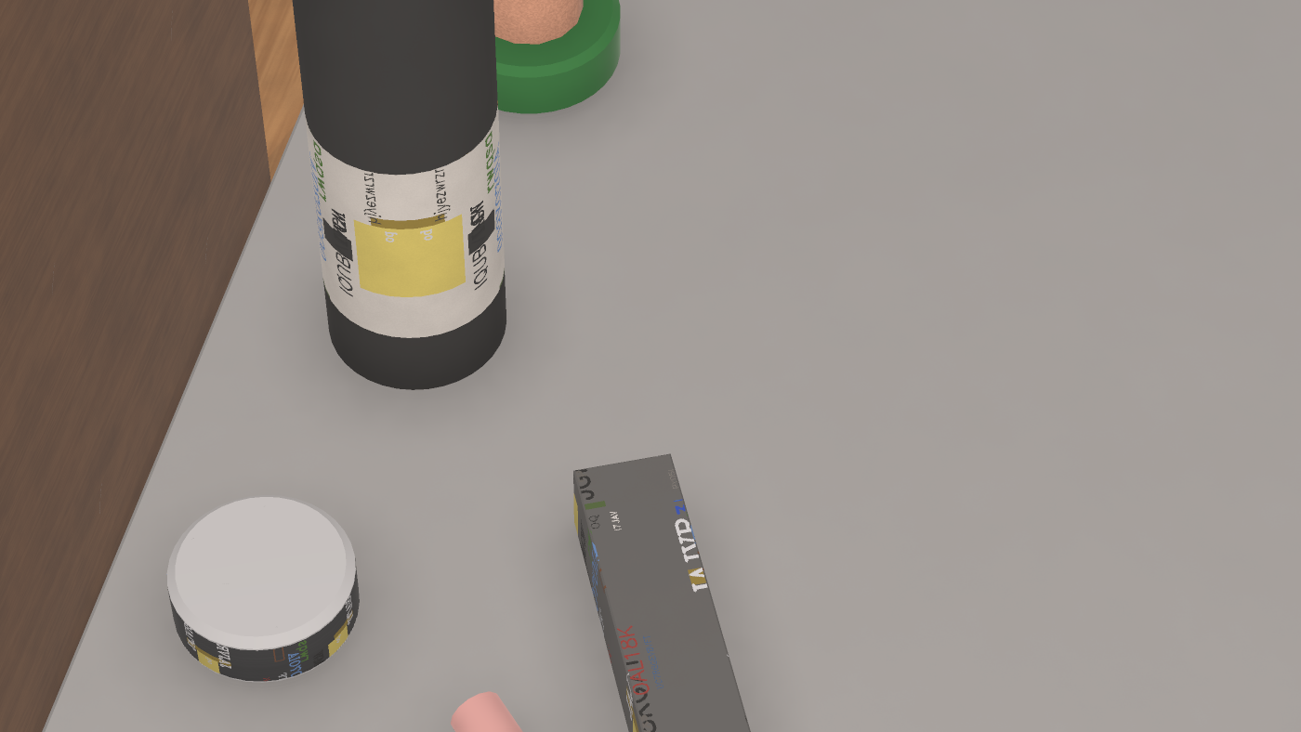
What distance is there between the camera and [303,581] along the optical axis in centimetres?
139.6

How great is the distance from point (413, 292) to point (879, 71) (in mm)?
327

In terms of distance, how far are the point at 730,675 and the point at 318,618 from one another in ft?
0.611

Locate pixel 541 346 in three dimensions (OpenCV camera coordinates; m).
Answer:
(-0.054, -0.010, 1.528)

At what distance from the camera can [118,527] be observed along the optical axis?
2.347m

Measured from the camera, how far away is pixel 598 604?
4.654ft

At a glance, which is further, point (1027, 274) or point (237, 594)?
point (1027, 274)

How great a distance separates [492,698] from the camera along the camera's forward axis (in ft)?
4.501

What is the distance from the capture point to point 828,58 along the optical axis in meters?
1.653

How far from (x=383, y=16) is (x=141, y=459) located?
1110 mm

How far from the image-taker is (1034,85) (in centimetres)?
164.2

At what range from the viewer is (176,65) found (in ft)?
7.469

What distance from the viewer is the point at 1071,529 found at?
146.2cm

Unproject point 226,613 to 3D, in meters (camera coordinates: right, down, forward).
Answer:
(-0.189, 0.110, 1.385)

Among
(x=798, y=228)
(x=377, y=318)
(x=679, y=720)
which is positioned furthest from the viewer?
(x=798, y=228)

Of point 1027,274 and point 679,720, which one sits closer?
point 679,720

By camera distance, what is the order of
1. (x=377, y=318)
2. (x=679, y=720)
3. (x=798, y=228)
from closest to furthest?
(x=679, y=720), (x=377, y=318), (x=798, y=228)

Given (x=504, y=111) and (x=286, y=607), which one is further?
(x=504, y=111)

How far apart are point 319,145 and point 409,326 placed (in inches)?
4.45

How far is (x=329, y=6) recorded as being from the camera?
4.359 ft

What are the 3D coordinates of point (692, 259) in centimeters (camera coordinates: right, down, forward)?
(2.1, -5.4, 156.4)

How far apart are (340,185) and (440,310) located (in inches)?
3.60

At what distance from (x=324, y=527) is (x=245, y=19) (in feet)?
3.566
